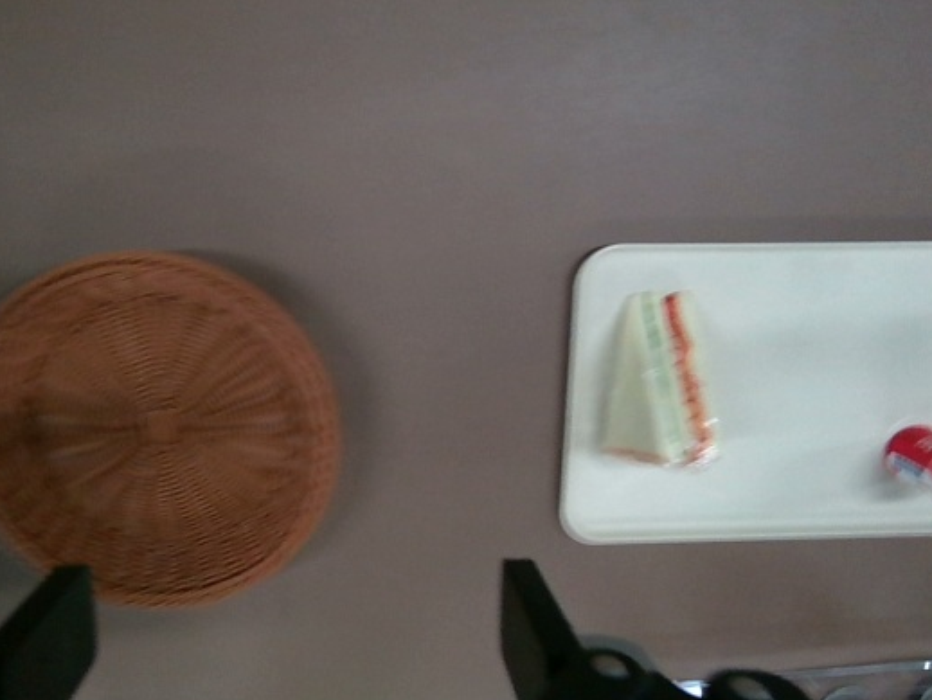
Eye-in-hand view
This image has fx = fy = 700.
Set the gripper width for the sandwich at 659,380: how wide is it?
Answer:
~7.2 centimeters
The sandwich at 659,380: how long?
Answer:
~14.2 centimeters
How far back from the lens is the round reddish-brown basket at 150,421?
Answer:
~58.0 centimeters
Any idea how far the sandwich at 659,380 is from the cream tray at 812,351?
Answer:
~13.9 centimeters
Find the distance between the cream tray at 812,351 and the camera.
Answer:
~59.2 centimeters
